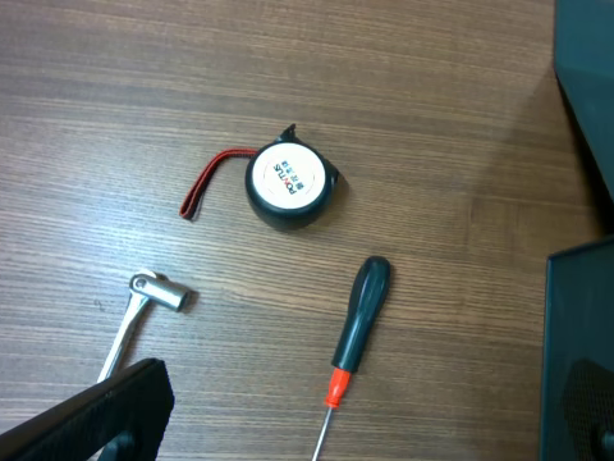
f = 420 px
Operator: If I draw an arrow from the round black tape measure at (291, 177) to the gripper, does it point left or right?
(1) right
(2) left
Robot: 1
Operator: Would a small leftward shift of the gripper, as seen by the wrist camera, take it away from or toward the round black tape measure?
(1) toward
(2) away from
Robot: 1
